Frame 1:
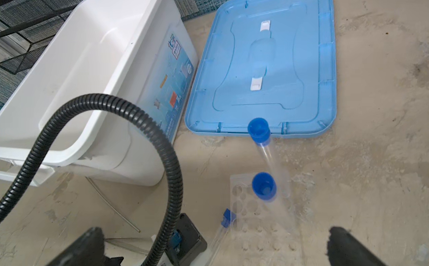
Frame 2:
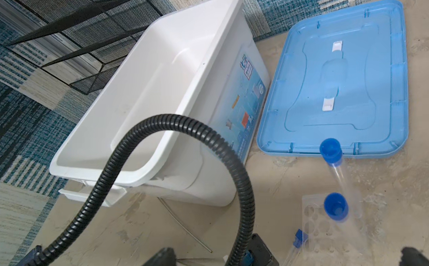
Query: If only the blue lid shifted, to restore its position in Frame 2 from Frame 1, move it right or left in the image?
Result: Right.
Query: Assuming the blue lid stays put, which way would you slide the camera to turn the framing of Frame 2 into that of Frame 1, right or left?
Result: Right.
